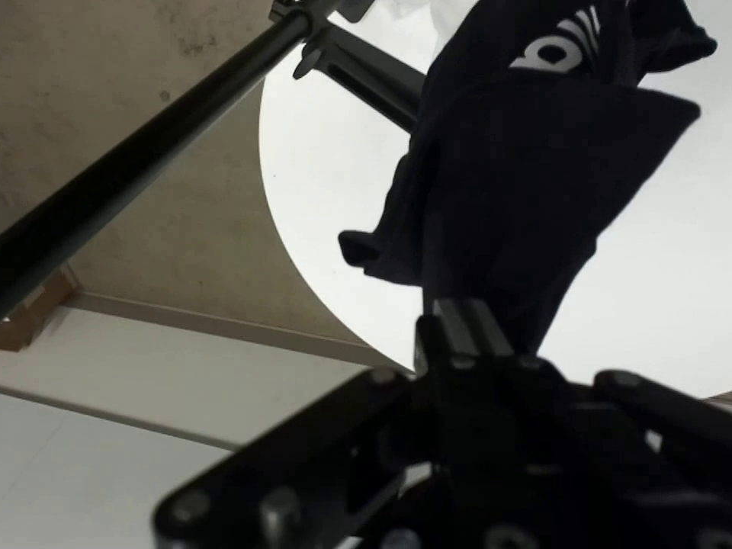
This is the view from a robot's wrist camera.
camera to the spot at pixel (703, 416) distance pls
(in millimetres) 110 mm
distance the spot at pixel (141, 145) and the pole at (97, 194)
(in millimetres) 50 mm
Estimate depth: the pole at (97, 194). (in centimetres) 28.9 cm
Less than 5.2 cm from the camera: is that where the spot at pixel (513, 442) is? no
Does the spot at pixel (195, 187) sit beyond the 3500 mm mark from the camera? no
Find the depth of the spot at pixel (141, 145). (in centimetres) 32.5 cm
